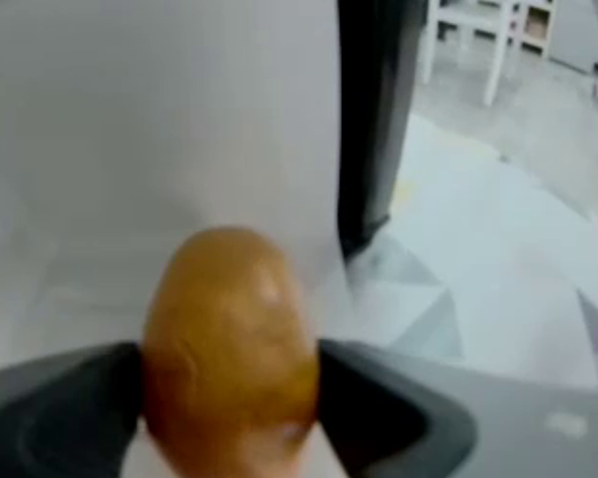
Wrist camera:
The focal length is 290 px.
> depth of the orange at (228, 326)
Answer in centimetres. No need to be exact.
About 9 centimetres
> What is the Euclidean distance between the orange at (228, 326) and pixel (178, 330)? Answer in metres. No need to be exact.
About 0.02 metres
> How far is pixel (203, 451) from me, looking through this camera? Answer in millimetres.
About 89 millimetres
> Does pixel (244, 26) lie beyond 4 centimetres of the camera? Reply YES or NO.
YES
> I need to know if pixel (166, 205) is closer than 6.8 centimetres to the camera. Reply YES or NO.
NO
